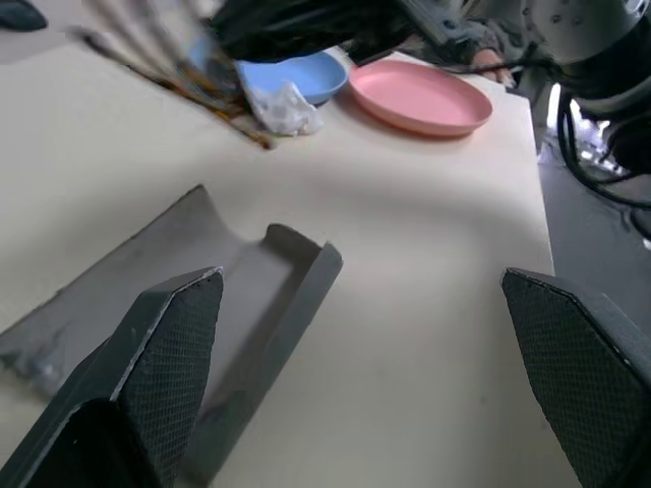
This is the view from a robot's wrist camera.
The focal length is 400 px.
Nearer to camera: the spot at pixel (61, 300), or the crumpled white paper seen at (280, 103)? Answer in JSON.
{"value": "spot at pixel (61, 300)"}

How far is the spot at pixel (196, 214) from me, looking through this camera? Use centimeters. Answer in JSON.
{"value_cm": 30.2}

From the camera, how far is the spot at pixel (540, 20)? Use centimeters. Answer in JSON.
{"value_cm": 23.3}

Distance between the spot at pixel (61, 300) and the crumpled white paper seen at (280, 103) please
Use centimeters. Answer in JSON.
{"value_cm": 27.8}

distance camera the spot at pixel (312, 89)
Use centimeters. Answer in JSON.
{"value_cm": 51.1}

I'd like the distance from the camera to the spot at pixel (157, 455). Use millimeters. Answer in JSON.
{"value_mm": 64}

